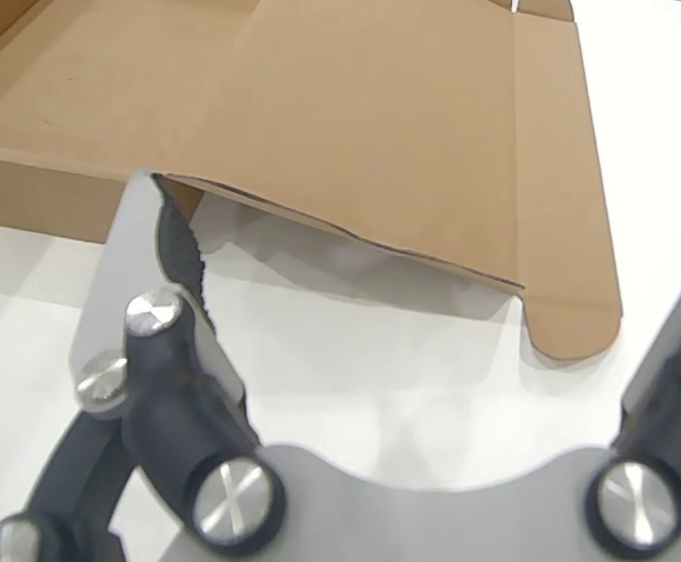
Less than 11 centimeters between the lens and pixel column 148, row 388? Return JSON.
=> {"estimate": true}
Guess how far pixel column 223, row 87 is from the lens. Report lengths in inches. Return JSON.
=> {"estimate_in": 11.9}
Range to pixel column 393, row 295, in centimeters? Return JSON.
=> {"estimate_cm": 31.5}
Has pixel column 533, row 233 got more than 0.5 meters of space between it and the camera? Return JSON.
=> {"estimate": false}
